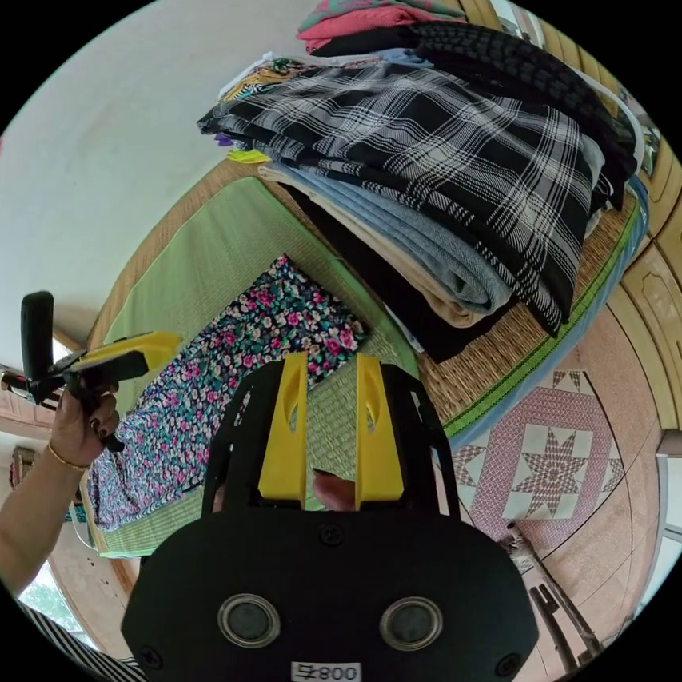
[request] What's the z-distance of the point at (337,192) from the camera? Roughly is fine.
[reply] approx. 17 centimetres
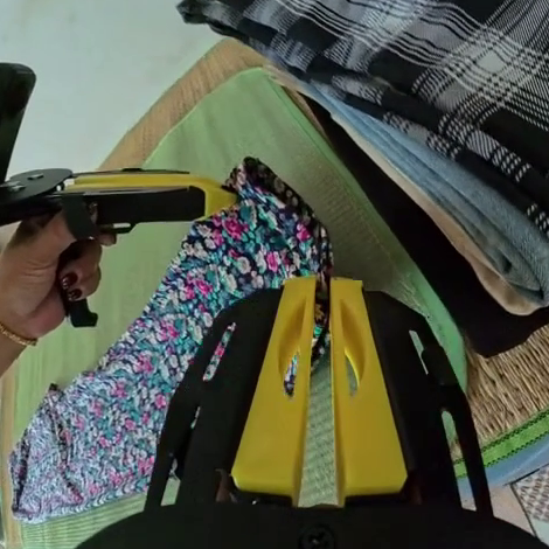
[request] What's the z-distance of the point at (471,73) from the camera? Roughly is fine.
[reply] approx. 13 centimetres
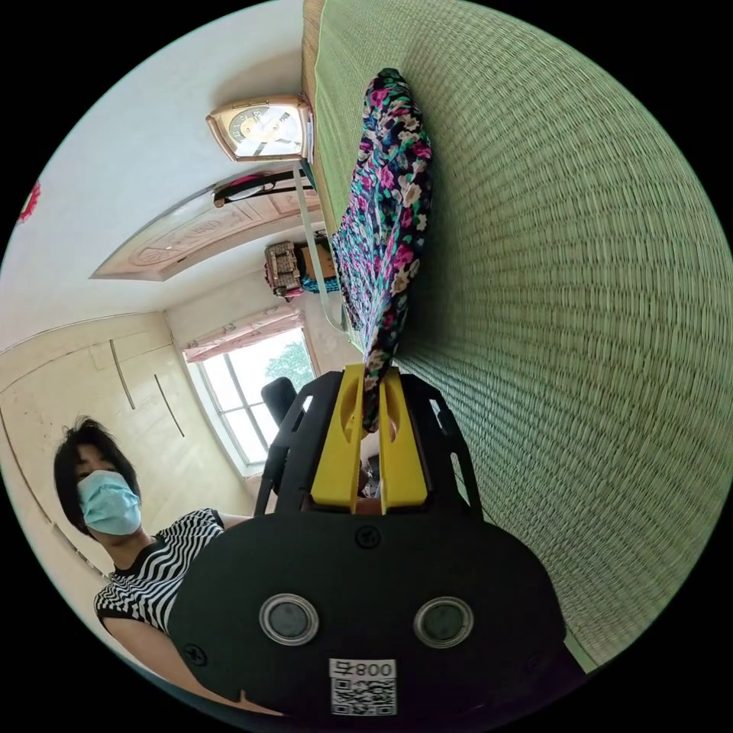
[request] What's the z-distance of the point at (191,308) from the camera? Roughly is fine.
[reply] approx. 248 centimetres
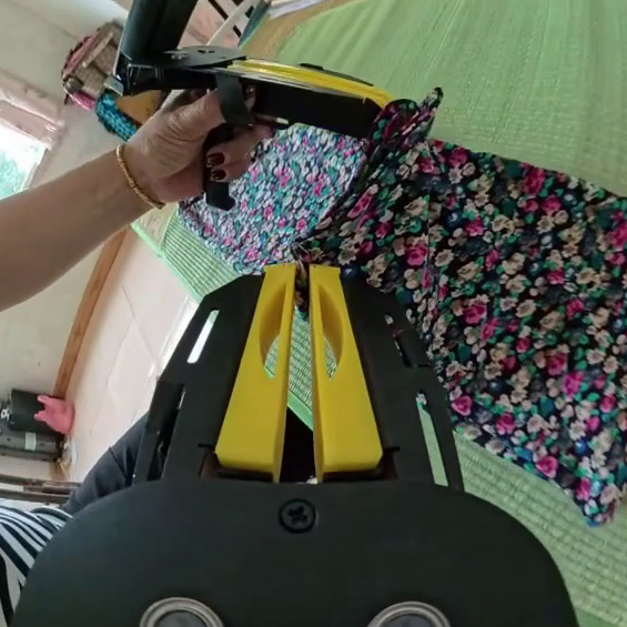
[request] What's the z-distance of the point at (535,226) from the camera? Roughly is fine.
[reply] approx. 24 centimetres
